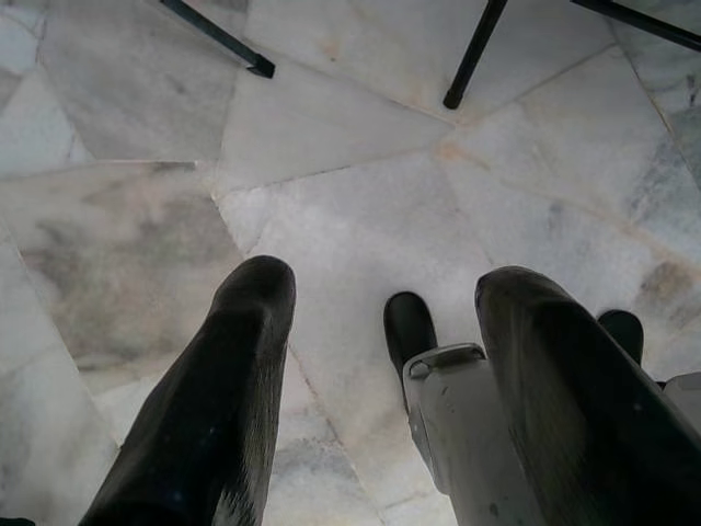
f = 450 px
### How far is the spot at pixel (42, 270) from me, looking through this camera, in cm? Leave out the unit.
67.5

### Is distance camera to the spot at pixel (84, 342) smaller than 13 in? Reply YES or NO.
NO

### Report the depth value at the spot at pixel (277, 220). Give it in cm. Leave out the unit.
65.6

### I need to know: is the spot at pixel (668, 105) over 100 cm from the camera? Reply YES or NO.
NO

